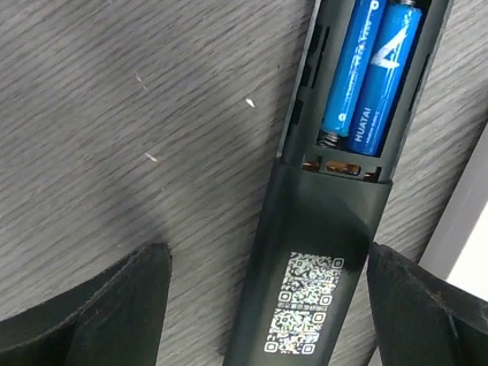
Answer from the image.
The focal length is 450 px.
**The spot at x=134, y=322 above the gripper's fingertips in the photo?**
No

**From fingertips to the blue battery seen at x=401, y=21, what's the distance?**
Approx. 8.1 centimetres

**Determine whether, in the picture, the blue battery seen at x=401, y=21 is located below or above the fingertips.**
Above

